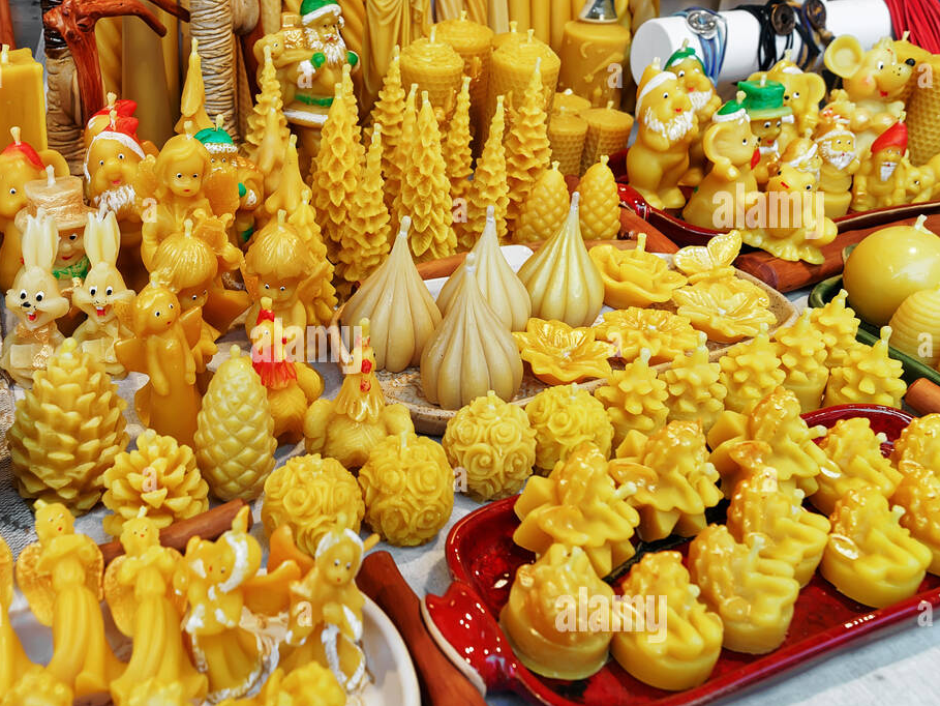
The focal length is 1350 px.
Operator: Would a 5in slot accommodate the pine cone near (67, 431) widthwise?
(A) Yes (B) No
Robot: A
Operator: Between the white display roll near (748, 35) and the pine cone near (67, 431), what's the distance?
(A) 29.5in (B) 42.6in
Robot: A
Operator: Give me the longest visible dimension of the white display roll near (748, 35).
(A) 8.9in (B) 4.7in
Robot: A
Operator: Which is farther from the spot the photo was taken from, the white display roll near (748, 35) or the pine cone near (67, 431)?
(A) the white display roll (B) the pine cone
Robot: A
